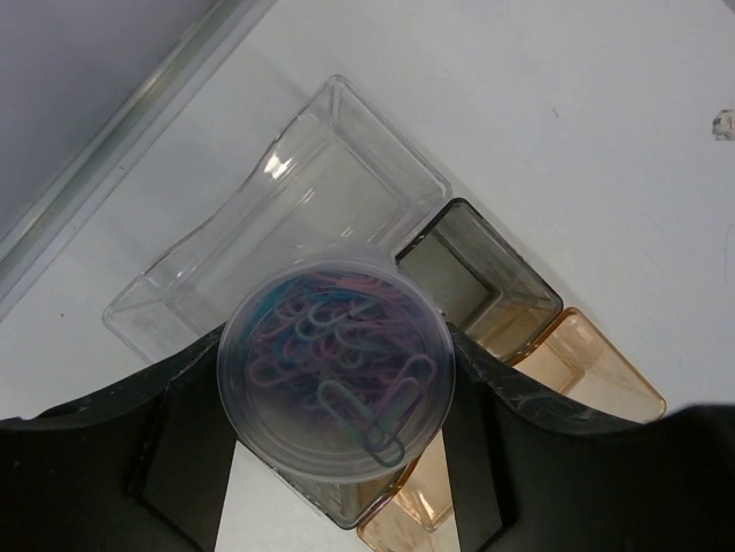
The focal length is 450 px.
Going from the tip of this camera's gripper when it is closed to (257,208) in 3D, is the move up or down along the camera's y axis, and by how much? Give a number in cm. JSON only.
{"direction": "up", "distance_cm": 6.0}

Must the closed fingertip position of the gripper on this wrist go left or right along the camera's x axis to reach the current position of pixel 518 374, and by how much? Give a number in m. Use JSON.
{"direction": "right", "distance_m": 0.040}

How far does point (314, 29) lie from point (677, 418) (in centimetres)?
28.8

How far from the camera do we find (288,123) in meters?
0.271

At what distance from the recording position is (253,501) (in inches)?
11.30

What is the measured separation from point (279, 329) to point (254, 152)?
0.185 meters

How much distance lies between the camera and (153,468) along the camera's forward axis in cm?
8.0

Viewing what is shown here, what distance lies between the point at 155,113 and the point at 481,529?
0.277 m

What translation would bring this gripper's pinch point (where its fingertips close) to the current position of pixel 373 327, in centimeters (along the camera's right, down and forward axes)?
(0.9, -0.5, -3.5)

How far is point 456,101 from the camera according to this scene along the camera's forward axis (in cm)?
28.0

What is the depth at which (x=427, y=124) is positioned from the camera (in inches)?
11.01

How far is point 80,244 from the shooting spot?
26.8 centimetres

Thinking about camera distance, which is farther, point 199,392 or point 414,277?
point 414,277

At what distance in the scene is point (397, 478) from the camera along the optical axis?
226 mm

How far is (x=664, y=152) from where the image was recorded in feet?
0.966

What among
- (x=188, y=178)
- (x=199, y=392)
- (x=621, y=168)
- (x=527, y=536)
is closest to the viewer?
(x=527, y=536)

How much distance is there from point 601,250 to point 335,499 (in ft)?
0.742

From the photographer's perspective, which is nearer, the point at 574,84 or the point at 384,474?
the point at 384,474

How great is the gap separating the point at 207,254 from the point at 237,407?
0.175 metres

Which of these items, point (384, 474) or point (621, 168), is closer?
point (384, 474)

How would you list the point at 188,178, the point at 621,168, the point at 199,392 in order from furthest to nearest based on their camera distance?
1. the point at 621,168
2. the point at 188,178
3. the point at 199,392

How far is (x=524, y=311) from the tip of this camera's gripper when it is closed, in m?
0.140

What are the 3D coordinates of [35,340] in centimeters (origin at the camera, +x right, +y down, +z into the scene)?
(-19.5, 3.6, 26.9)

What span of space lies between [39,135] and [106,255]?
0.242ft

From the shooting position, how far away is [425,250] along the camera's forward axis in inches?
11.09

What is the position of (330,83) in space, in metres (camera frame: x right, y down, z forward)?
(-0.017, -0.119, 0.272)

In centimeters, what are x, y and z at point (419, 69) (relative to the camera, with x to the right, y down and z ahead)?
(3.8, -13.0, 27.7)
